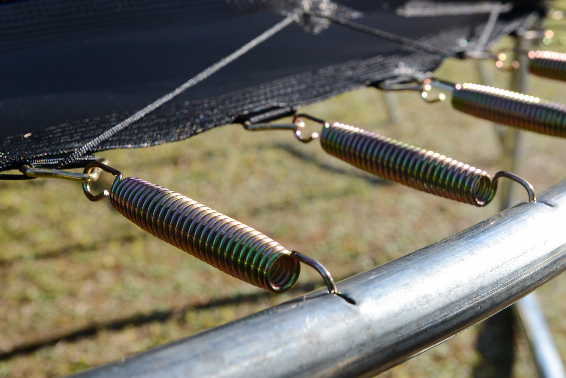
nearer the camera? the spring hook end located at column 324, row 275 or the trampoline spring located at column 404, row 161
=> spring hook end
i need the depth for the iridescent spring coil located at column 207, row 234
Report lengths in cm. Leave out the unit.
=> 29.6
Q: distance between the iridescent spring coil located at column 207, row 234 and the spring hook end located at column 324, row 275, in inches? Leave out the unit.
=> 2.5
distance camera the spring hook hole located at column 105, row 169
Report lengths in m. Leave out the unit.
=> 0.338
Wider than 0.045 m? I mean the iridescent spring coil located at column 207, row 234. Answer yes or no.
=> No.
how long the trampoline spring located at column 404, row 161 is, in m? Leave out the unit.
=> 0.151
